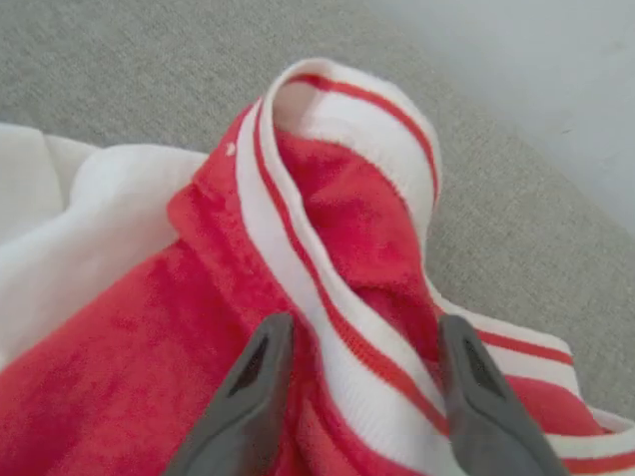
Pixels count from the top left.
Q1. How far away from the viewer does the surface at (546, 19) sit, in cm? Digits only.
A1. 28.0

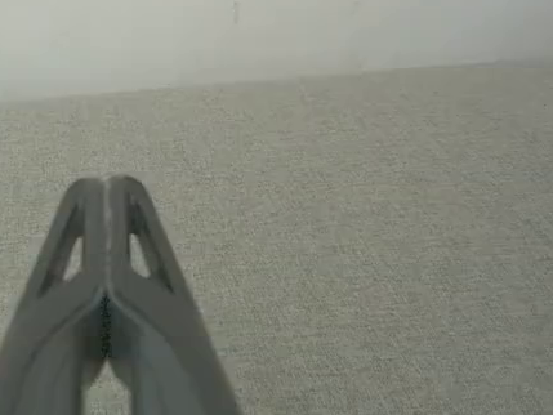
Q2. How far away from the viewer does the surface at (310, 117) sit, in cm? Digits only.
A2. 40.1

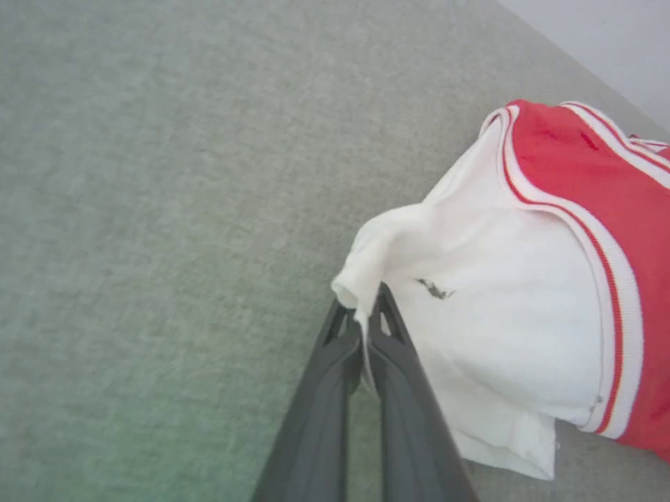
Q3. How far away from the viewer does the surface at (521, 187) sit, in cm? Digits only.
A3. 15.1

